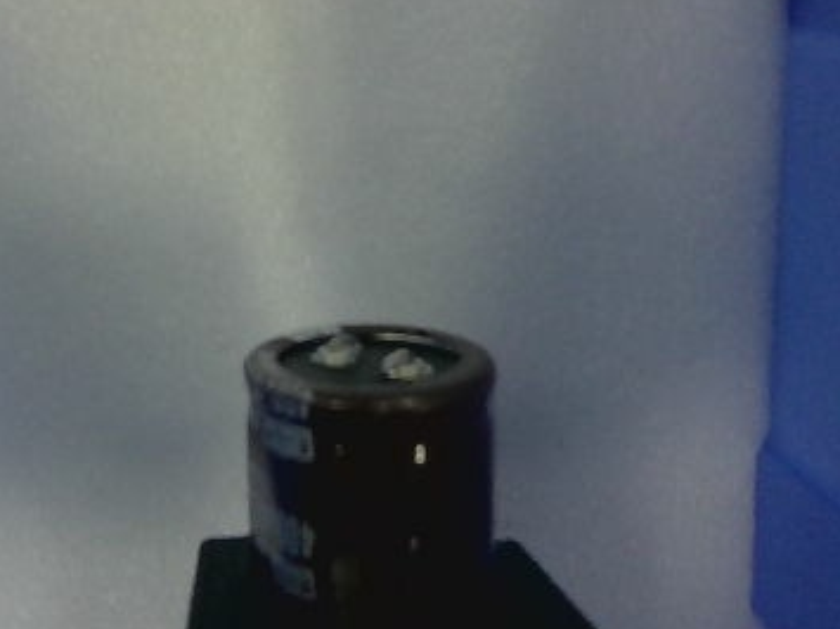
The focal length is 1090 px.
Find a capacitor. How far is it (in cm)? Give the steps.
Location: (370, 481)
Edges: (254, 545), (490, 545)
Apparent size = 490 - 254 = 236 px
Actual size ≈ 2.8 cm
Distance from the camera = focal length × actual size / apparent size = 1090 × 2.8 / 236 = 12.9 cm
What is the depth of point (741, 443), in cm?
20.6
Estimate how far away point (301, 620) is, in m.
0.126
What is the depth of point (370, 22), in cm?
18.0
